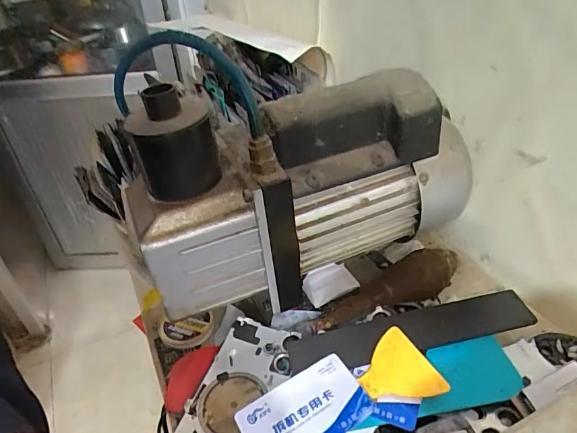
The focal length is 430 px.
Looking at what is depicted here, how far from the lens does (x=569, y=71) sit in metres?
0.375

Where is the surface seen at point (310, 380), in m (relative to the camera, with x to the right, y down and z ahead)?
(0.016, 0.119, 0.307)

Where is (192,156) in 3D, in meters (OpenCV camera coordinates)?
(-0.065, -0.040, 0.289)

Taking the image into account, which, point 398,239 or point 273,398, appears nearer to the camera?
point 273,398

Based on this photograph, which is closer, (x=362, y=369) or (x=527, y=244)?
(x=362, y=369)

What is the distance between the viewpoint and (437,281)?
1.200 feet

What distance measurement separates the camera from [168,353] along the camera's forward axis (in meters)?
0.364

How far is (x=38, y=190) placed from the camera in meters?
1.635

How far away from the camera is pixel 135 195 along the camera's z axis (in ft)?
0.969

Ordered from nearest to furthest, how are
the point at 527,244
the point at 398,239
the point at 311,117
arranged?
the point at 311,117, the point at 398,239, the point at 527,244

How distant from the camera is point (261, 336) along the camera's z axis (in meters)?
0.351

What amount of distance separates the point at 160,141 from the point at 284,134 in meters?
0.085

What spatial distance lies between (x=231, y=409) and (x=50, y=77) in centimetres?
182.7

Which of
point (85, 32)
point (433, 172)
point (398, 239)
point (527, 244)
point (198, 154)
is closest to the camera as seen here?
point (198, 154)

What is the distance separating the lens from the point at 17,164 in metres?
1.595

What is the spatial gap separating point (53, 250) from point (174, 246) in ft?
6.138

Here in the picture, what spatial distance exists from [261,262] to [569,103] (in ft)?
0.973

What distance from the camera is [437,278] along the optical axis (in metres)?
0.364

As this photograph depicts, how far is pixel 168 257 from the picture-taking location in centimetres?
28.5

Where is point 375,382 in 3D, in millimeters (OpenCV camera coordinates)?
(61, 116, 300)

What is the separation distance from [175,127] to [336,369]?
0.202 m

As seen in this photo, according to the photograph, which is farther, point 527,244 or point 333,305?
point 527,244

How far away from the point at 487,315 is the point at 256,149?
22.2 centimetres
